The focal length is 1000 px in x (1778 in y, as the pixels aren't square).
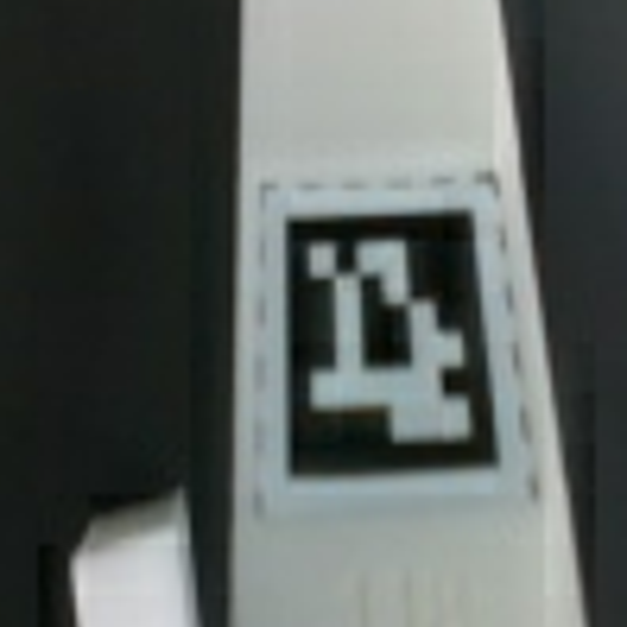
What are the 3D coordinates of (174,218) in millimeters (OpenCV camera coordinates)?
(-31, -12, 223)

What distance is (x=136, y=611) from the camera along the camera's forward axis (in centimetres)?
19.0

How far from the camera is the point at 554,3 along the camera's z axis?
0.230 metres

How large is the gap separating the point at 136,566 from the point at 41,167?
0.060 m

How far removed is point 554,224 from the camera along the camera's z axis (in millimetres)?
230

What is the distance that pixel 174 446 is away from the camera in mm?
224

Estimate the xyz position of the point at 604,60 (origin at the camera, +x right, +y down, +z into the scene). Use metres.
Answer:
(0.067, -0.033, 0.231)

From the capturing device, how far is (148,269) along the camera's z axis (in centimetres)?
22.3

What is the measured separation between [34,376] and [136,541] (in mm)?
45

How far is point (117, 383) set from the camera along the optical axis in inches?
8.76

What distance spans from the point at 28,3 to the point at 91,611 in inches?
3.08

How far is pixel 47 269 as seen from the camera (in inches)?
8.69

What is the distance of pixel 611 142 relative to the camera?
9.10 inches

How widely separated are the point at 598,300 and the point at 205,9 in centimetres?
9.8

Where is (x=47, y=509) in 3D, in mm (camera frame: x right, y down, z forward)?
(-58, 24, 222)

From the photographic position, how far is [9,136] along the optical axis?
220 millimetres
